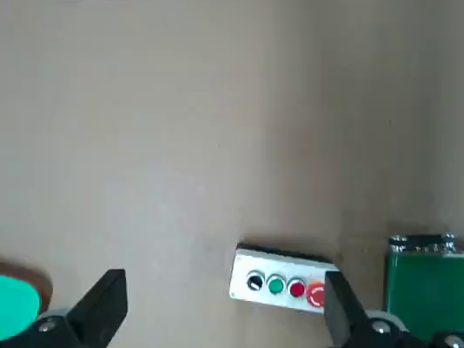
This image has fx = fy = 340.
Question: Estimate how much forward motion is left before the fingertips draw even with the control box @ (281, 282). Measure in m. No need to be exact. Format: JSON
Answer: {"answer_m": 0.35}

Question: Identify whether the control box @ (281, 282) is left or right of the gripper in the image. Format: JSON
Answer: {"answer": "right"}

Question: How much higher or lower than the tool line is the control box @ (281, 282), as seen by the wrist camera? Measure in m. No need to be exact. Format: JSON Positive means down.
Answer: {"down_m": 0.17}

